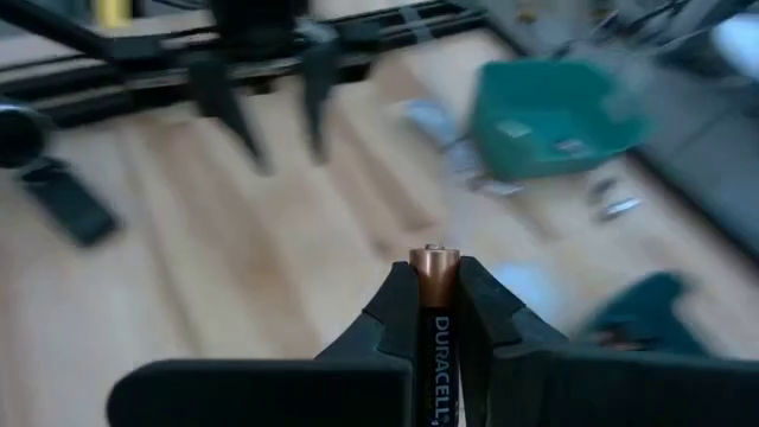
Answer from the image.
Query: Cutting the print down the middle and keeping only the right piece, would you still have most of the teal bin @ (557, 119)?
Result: yes
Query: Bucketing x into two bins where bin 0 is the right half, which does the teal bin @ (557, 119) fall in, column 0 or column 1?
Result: column 0
